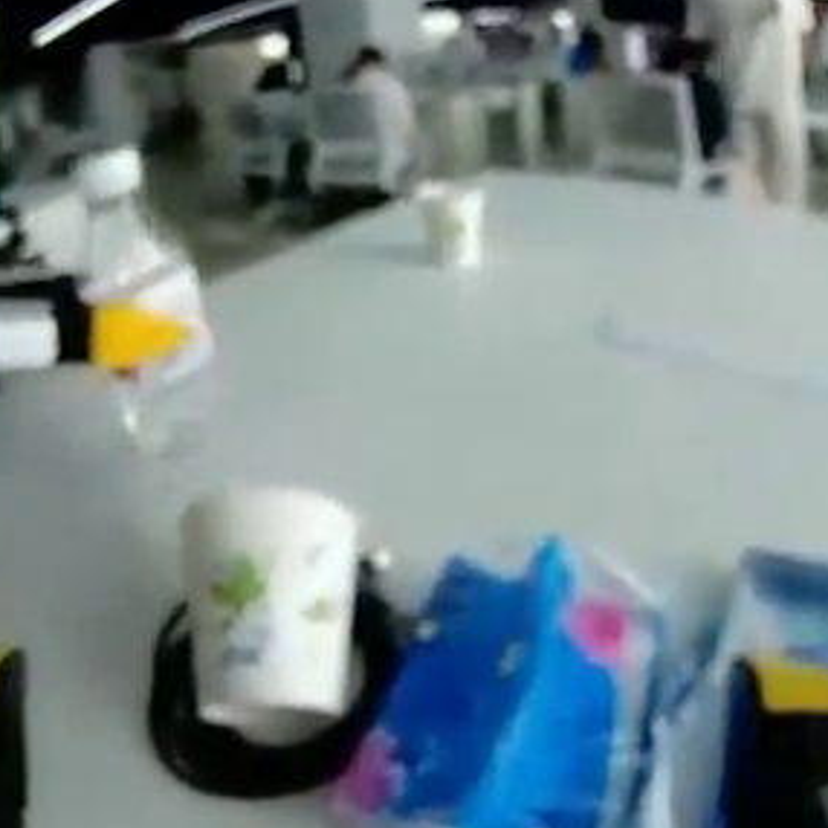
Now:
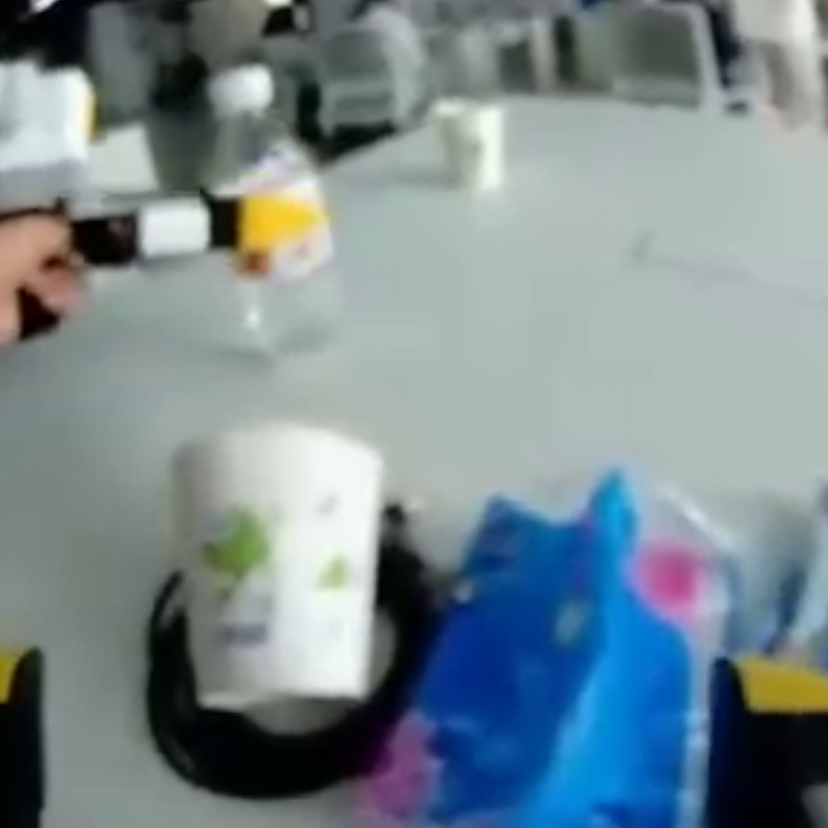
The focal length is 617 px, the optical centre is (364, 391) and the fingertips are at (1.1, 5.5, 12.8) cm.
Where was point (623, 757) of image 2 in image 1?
[553, 770]
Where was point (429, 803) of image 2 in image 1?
[392, 804]
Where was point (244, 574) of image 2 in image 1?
[243, 607]
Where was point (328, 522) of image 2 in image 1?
[314, 568]
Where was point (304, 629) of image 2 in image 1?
[293, 654]
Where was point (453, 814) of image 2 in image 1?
[410, 814]
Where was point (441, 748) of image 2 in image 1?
[401, 759]
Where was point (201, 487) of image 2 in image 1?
[209, 534]
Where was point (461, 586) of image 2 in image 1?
[422, 627]
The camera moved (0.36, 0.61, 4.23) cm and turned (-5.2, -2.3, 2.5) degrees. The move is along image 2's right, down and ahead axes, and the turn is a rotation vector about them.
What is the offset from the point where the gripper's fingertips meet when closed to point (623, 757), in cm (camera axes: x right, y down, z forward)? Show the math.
In image 1: (553, 770)
Lens distortion: significant, but it mostly cancels in the depth
Corrected for the turn = (553, 770) rotated by (5.2, 2.3, -2.5) degrees = (585, 693)
Shift in y = 693 - 757 = -64 px
Pixels from centre = 693 - 391 = 302 px
Depth = (focal length * move down - pixels from centre * move ahead) / shift = (617 * 0.61 - 302 * 4.23) / (-64) = (376.37 - 1277.46) / (-64) = -901.09 / (-64) = 14.1 cm
Right of the camera ~ 7.3 cm
Down from the camera ~ 10.4 cm
Offset = (right, down, depth) - fingertips = (7.3, 10.4, 14.1) - (1.1, 5.5, 12.8) = (6.2, 4.9, 1.3) cm
Would the fingertips close on that exact spot? no
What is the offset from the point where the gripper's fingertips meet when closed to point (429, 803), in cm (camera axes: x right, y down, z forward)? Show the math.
In image 1: (392, 804)
Lens distortion: too large to triangulate
Depth by eye ~ 14.2 cm
Right of the camera ~ 1.8 cm
Down from the camera ~ 11.4 cm
Offset = (right, down, depth) - fingertips = (1.8, 11.4, 14.2) - (1.1, 5.5, 12.8) = (0.7, 5.9, 1.4) cm
Would the fingertips close on that exact spot? no
